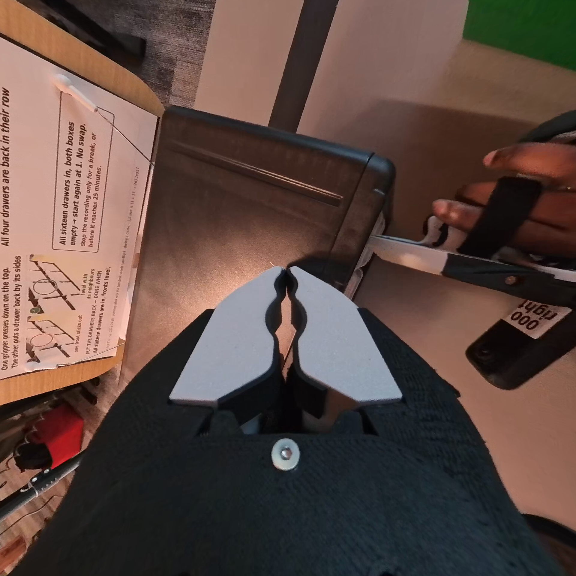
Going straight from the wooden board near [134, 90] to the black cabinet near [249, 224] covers 0.179 meters.
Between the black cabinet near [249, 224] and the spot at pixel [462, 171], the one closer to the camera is the black cabinet near [249, 224].
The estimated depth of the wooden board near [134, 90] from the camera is 0.209 meters.
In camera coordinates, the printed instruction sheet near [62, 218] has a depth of 0.212 meters.
